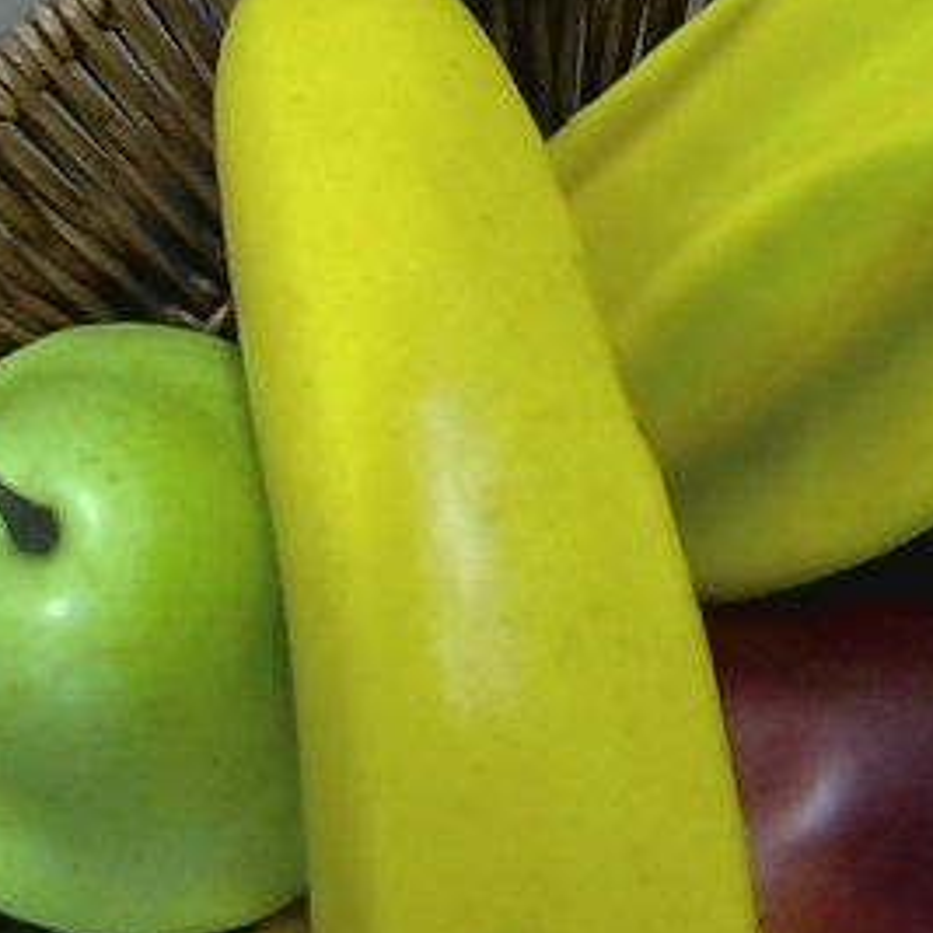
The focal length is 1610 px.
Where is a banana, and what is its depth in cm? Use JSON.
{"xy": [529, 857], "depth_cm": 13.4}
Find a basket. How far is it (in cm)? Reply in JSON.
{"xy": [40, 204], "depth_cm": 23.0}
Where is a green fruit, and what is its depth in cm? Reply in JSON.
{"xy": [68, 546], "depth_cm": 16.4}
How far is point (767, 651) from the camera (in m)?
0.197
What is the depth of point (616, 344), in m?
0.181
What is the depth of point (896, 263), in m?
0.174
